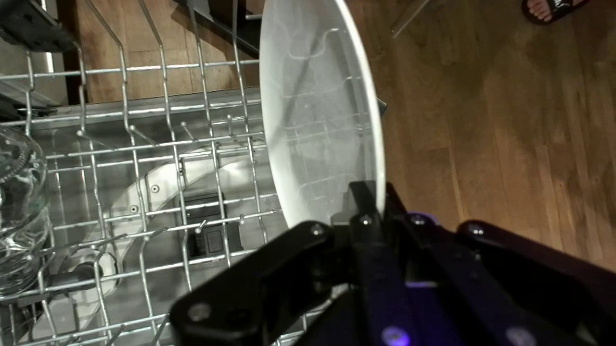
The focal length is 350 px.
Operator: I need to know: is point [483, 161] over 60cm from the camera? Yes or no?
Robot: yes
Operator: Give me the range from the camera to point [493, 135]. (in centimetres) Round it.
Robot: 114cm
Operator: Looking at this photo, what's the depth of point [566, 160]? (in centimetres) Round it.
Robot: 118cm
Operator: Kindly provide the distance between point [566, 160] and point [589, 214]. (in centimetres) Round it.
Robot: 20cm
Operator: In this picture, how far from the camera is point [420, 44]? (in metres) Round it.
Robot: 1.11m
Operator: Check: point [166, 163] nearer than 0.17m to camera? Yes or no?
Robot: no
